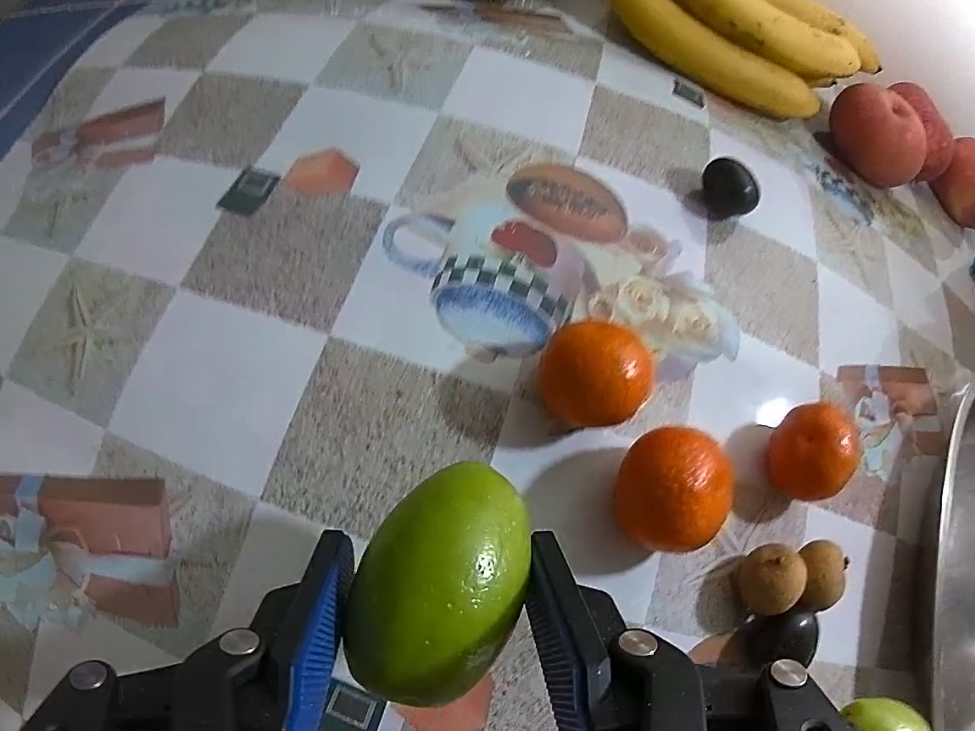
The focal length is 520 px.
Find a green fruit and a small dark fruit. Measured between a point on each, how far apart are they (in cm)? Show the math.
Green fruit: pixel (438, 588), depth ≈ 9.4 cm
Small dark fruit: pixel (730, 191), depth ≈ 19.2 cm
Difference across the image ≈ 18.7 cm
Depth difference = 19.2 - 9.4 = 9.8 cm
Total distance = √(difference across the image² + depth difference²) = √(18.7² + 9.8²) = 21.1 cm
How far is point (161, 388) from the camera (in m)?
0.17
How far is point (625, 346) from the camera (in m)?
0.15
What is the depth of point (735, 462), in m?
0.17
